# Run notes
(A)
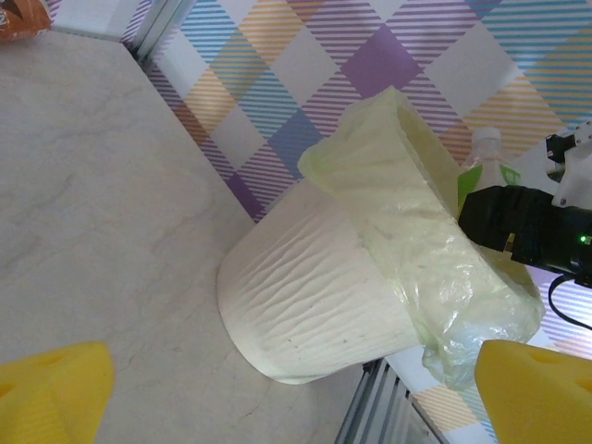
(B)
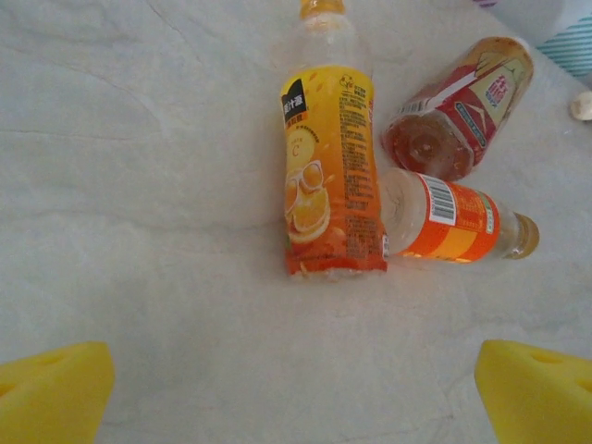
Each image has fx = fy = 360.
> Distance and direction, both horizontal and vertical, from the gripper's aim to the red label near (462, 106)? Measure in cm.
11.9 cm to the right, 3.5 cm up
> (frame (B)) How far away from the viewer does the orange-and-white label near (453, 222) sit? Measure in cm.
23.4 cm
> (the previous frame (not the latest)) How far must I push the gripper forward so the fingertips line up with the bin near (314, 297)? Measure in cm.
22.7 cm
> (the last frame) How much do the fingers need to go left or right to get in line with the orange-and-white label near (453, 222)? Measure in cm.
10.5 cm to the right
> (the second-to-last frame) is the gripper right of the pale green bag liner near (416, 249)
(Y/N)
N
